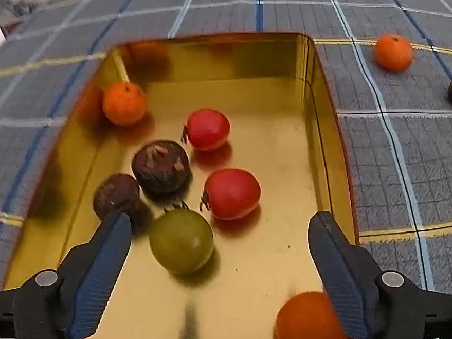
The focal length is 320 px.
Query: If you covered the right half of this photo with your hand, would most of the big orange fruit at (123,100) still be visible?
Result: Yes
Query: Which half of the photo should I crop off to remove the big orange fruit at (123,100), left or right?
Result: Left
